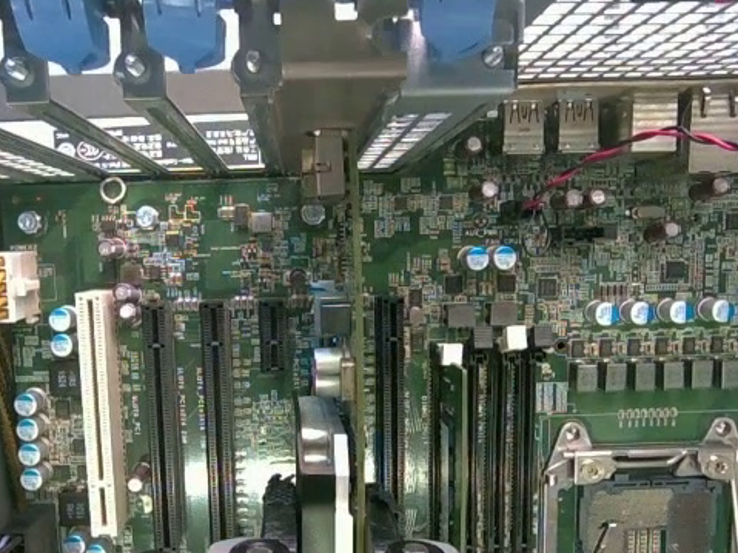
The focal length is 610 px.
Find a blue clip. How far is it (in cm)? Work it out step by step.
Location: (65, 8)
Edges: (16, 26), (98, 3)
Apparent span = sqrt((98 - 16)**2 + (26 - 3)**2) = 85 px
True span ~ 1.2 cm
Depth = focal length * true span / apparent span = 610 * 1.2 / 85 = 8.6 cm
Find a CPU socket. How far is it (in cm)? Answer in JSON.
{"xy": [641, 533], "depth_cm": 22.4}
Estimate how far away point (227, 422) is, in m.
0.220
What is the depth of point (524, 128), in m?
0.195
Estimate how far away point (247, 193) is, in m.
0.213
